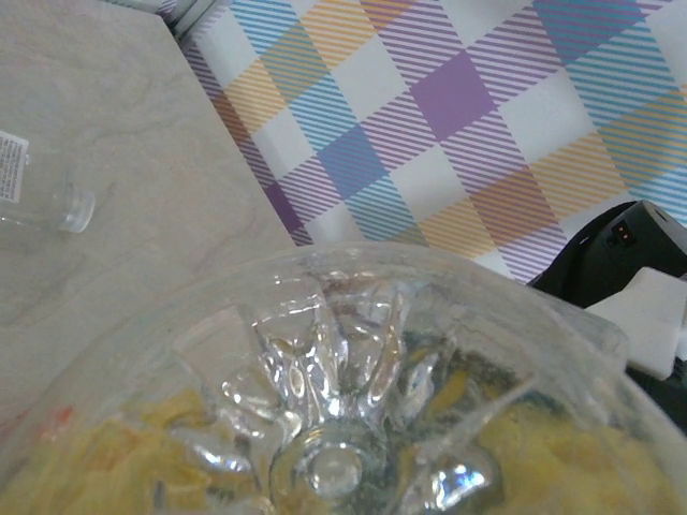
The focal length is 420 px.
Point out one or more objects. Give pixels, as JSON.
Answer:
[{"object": "clear bottle", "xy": [322, 429]}]

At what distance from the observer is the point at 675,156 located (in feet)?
1.651

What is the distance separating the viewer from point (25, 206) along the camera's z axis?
0.307 meters

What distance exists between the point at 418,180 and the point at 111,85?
1.382 feet

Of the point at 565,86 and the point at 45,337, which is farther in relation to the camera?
the point at 565,86

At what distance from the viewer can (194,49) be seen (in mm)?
701

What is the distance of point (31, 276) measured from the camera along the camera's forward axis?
13.37 inches

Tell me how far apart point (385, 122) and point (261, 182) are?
0.244 metres

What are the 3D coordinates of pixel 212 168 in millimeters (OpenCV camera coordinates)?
(-171, -123, 576)

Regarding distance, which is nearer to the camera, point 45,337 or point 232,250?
point 45,337

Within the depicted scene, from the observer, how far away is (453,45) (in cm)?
55.7

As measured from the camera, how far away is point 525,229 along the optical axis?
0.596 meters

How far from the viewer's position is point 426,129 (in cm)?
60.4

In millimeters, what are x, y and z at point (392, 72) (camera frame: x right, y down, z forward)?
(78, -265, 597)

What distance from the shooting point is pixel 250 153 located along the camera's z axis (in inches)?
28.55

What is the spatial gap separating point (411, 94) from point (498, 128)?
129 millimetres

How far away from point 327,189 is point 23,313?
0.460 meters

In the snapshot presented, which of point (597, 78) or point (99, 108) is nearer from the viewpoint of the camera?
point (99, 108)
